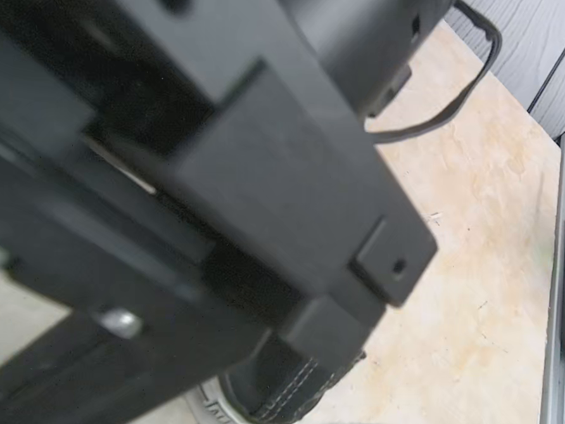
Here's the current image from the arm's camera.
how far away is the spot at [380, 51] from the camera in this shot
3.1 inches
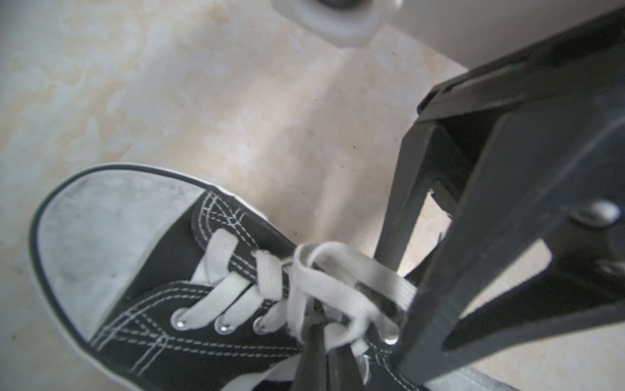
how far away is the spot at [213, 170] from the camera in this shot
5.5 inches
